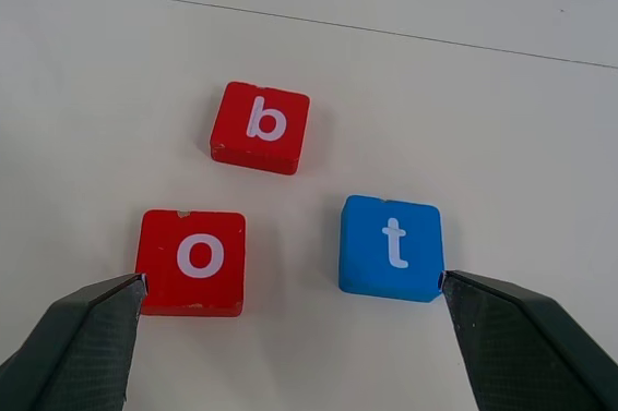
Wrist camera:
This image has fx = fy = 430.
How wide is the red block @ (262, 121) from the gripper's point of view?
3.3 centimetres.
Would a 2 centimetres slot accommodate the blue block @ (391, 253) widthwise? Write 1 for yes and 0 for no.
0
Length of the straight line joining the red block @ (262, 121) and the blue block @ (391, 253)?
6.8 centimetres.
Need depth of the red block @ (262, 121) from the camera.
16.0 centimetres.
